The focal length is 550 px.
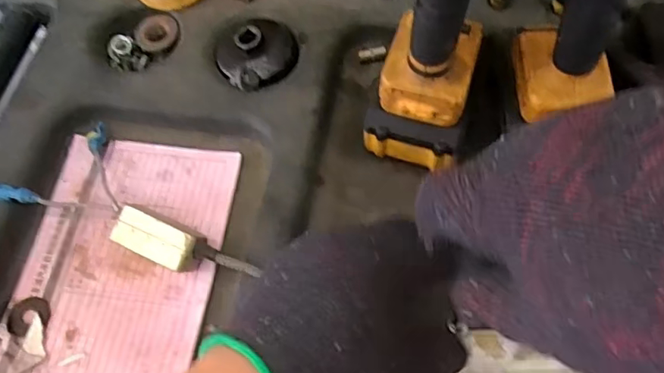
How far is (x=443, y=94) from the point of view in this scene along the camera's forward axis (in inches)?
15.02

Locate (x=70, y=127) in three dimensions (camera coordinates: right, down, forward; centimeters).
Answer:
(-22.3, -5.0, 46.7)

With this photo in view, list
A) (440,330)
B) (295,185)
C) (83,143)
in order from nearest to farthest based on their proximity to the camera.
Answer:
1. (440,330)
2. (295,185)
3. (83,143)

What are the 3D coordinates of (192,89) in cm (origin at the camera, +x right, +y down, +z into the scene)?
(-11.6, -8.1, 45.8)

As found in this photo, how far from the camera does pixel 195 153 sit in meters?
0.466

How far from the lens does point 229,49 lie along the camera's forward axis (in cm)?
48.4

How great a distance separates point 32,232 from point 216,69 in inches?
7.73

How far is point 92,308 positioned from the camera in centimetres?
40.3

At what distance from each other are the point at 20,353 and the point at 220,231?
16.2 cm

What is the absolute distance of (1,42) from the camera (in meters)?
0.548

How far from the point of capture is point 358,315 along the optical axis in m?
0.259

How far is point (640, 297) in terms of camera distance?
0.144 meters

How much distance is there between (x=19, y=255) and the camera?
420 mm

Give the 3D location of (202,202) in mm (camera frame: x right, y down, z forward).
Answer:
(-105, 13, 445)

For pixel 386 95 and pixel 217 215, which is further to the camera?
pixel 217 215

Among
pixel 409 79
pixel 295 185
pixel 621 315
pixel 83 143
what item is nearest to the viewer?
pixel 621 315

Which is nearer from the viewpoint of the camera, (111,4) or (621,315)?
(621,315)

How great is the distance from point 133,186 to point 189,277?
0.095 m

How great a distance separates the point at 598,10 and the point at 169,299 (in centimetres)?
35.0

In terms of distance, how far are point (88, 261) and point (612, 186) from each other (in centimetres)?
38.6

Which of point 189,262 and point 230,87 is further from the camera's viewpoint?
point 230,87

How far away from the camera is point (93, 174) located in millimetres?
454

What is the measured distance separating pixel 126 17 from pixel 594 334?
0.492 m
